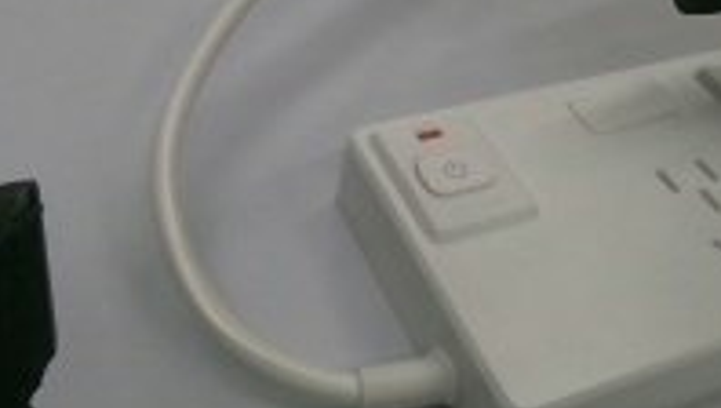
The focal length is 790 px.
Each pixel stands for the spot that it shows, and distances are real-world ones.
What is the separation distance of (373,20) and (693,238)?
13.8 cm

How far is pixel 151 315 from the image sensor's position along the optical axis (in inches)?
7.39

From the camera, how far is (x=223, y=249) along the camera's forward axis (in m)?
0.204

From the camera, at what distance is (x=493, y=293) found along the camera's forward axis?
0.173 metres

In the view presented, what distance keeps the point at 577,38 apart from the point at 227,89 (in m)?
0.127

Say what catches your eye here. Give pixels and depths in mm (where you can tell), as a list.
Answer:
- smooth white plastic power strip (715, 220): 194 mm
- glossy rubbery cord (172, 158)

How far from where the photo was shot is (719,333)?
172 millimetres

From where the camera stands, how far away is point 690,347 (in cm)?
16.9

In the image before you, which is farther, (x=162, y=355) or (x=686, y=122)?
(x=686, y=122)

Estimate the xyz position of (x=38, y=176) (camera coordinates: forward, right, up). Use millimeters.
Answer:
(213, -89, 8)

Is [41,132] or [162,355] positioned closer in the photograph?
[162,355]

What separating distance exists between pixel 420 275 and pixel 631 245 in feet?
0.164

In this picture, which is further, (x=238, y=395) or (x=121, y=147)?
(x=121, y=147)

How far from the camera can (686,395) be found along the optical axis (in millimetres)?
179

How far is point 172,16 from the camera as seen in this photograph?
270mm

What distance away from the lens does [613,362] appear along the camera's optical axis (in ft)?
0.540

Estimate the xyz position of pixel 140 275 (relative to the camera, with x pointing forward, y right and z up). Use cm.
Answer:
(19.6, -5.5, -1.8)

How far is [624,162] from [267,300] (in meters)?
0.097
